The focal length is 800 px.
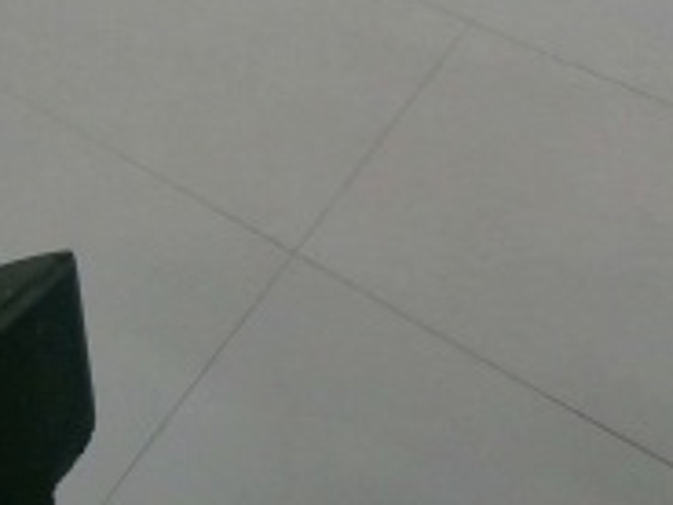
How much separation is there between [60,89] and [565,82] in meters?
0.154

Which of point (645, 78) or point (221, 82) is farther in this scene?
point (221, 82)

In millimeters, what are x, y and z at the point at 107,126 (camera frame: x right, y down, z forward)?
(-68, -38, 243)

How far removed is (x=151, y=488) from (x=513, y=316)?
96 millimetres

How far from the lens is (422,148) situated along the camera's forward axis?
0.736 feet

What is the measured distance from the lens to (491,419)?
7.36 inches

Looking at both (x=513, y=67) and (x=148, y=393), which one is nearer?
(x=148, y=393)

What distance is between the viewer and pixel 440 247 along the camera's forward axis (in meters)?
0.209

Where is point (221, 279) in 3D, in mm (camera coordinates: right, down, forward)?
(-30, 7, 214)

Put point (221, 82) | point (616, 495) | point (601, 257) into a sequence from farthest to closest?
point (221, 82) → point (601, 257) → point (616, 495)

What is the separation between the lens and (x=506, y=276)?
203mm

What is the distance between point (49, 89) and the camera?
0.829ft

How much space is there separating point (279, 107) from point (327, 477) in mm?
109

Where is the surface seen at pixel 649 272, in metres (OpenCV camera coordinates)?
(0.080, 0.005, 0.197)

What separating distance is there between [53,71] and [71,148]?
31 mm

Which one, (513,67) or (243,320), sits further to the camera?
(513,67)

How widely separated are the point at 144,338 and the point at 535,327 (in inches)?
3.93

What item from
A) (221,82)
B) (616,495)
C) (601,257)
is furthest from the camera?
(221,82)

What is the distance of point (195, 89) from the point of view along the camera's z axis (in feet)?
0.804

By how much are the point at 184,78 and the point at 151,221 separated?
5.0 centimetres

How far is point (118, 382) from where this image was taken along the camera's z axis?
20.5 centimetres

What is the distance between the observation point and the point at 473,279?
20.4 cm

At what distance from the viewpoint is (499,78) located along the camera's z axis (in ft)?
0.759
